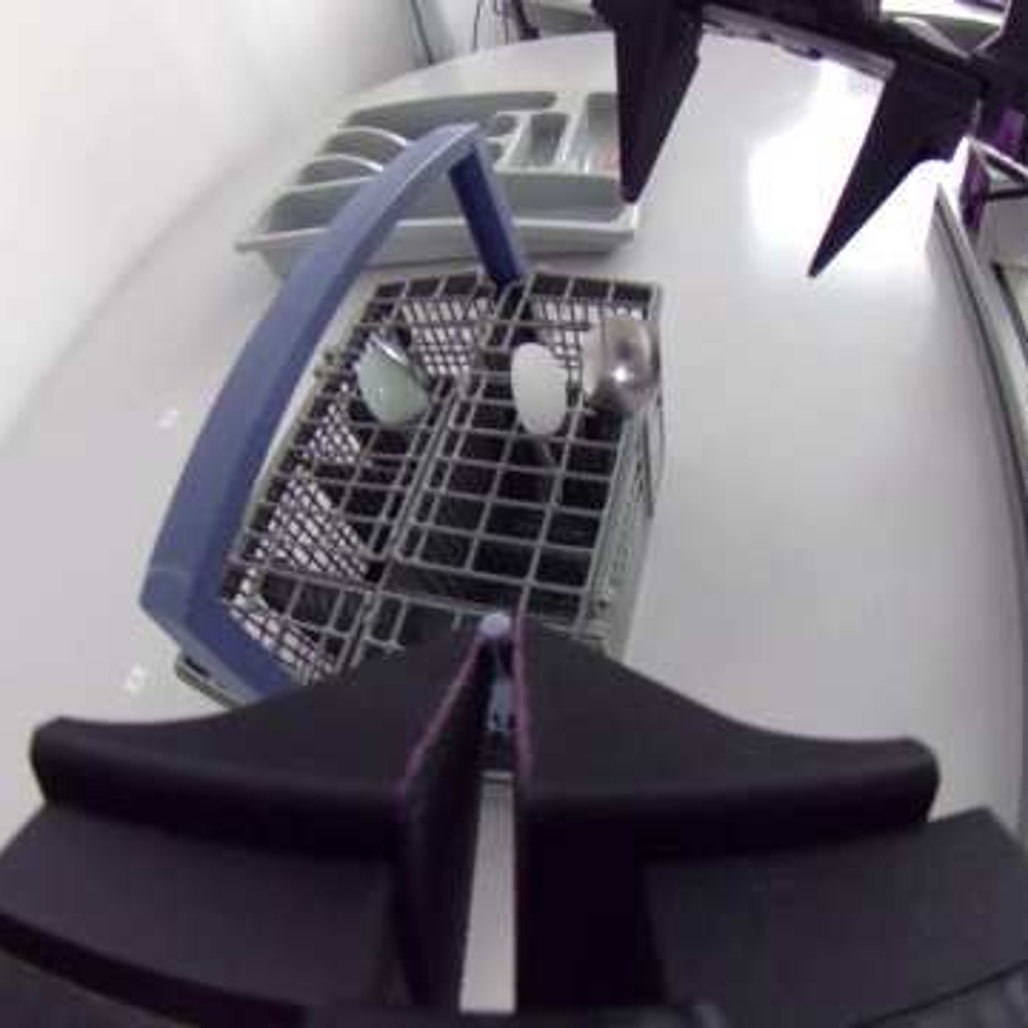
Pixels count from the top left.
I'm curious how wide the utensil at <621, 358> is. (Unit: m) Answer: 0.025m
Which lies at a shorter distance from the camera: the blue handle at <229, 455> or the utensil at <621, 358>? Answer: The blue handle
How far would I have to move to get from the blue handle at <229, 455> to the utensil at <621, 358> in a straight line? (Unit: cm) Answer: 13.0cm
